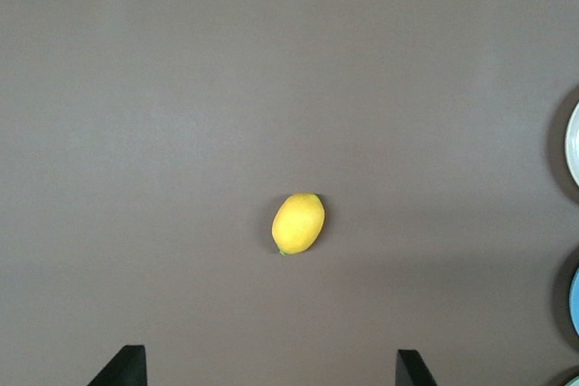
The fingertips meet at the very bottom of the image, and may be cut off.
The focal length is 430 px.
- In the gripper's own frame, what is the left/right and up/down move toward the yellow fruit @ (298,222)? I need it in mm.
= right by 10; up by 12
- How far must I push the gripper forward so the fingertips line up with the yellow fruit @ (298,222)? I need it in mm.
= 389
